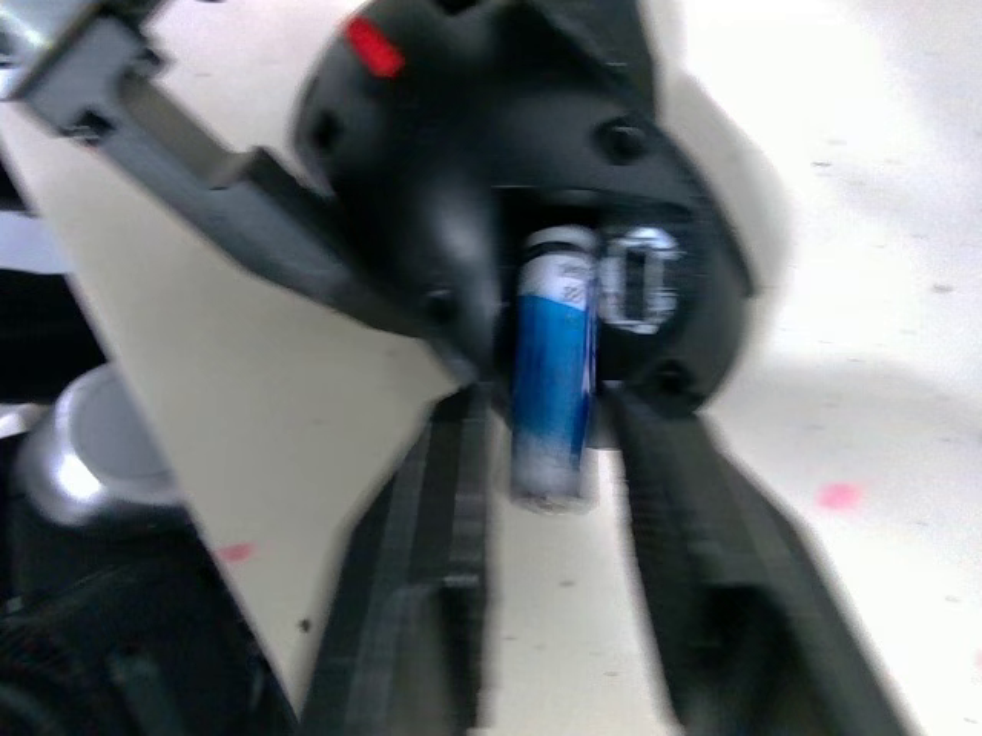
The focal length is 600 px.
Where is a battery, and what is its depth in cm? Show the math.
Position in the image: (550, 384)
Endpoints: (544, 501), (563, 252)
Size in pixels = √((563 - 544)² + (501 - 252)²) = 250 px
True size ≈ 4.0 cm
Depth = focal length × true size / size in pixels = 600 × 4.0 / 250 = 9.6 cm
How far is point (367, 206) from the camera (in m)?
0.106
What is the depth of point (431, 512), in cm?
6.9
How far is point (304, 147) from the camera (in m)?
0.115
